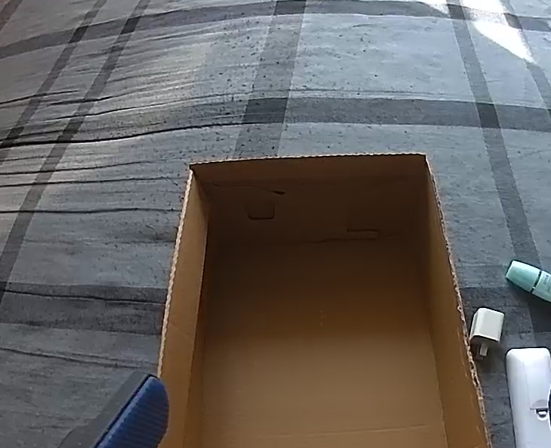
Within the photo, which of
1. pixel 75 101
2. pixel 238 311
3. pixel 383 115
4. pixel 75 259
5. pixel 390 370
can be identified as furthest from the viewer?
pixel 75 101

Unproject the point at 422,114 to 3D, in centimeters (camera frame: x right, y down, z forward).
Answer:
(19.5, -15.0, 59.8)

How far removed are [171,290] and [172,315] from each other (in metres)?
0.019

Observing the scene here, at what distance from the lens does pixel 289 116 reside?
61.2 centimetres

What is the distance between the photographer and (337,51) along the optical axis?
2.304ft

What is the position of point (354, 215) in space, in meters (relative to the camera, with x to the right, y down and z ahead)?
(0.078, -0.009, 0.459)

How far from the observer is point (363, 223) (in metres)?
0.468

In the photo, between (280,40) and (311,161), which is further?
(280,40)

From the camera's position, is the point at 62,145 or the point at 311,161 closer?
the point at 311,161

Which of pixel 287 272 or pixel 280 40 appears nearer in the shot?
pixel 287 272

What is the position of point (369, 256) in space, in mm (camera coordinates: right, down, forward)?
(96, 33, 468)

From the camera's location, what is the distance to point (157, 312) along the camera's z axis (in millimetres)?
458

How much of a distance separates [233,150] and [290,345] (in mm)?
270

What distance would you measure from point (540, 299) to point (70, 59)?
0.848m

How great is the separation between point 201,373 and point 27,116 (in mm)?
559

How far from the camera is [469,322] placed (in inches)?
16.18

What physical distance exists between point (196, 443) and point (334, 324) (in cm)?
16.9

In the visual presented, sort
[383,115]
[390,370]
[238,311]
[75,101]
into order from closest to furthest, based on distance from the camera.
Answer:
[390,370], [238,311], [383,115], [75,101]

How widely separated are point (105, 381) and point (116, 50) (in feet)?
1.975

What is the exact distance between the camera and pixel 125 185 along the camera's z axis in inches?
22.64

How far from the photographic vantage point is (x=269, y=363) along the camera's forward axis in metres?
0.412

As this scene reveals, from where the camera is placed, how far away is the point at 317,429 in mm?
370

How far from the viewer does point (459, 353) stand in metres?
0.312
